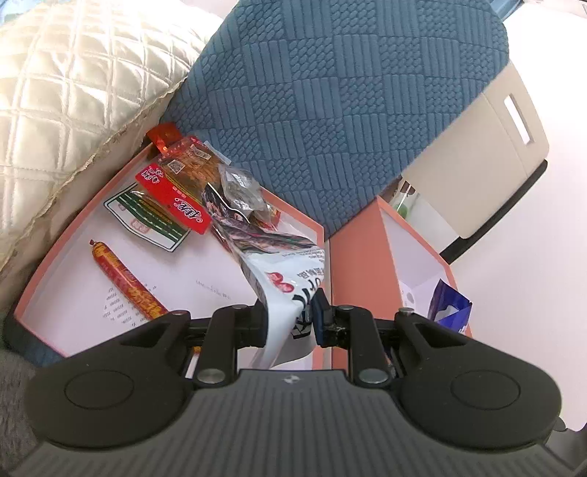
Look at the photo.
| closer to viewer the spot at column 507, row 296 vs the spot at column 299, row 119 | the spot at column 299, row 119 |
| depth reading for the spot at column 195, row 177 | 35.6 centimetres |
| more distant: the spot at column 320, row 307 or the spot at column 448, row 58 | the spot at column 448, row 58 |
